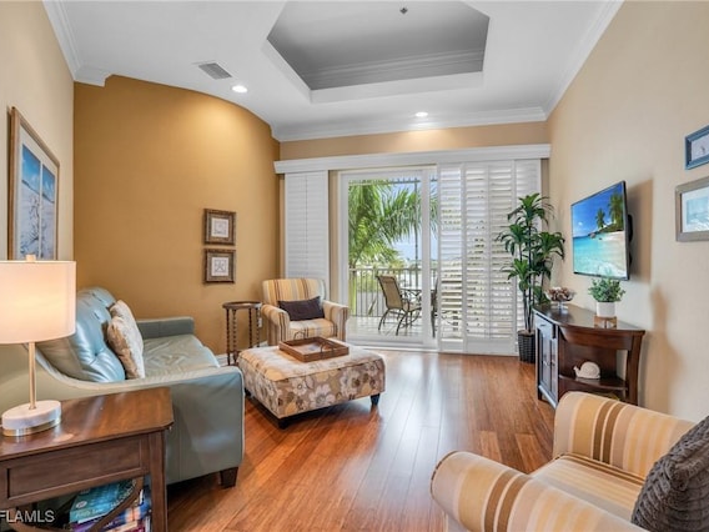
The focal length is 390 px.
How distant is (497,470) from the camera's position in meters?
1.01

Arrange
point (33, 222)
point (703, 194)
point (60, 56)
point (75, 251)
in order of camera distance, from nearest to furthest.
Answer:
point (703, 194)
point (33, 222)
point (60, 56)
point (75, 251)

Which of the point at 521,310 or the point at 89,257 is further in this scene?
the point at 521,310

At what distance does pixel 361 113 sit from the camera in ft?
15.1

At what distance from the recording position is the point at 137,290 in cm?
375

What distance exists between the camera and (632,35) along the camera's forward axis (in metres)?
2.31

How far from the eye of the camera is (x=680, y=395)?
74.6 inches

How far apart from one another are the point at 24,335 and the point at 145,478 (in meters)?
0.75

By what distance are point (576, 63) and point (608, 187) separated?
4.67ft

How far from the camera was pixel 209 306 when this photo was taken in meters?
4.22

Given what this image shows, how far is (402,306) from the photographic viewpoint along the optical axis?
16.8 ft

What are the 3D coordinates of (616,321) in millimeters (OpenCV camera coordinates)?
(1635, 347, 2347)

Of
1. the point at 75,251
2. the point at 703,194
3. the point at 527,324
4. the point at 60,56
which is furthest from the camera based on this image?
the point at 527,324

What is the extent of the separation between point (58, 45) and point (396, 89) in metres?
2.84

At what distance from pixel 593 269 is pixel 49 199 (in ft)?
12.7

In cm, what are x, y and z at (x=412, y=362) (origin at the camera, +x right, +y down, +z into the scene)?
(66, 108, 429)

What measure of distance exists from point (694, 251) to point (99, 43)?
165 inches

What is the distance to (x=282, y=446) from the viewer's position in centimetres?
246

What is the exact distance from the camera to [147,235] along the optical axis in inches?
150

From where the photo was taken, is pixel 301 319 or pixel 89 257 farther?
pixel 301 319

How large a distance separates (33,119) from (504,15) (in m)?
3.14

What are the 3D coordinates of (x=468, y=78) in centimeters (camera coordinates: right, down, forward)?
(115, -189, 384)

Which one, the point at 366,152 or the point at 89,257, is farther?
the point at 366,152
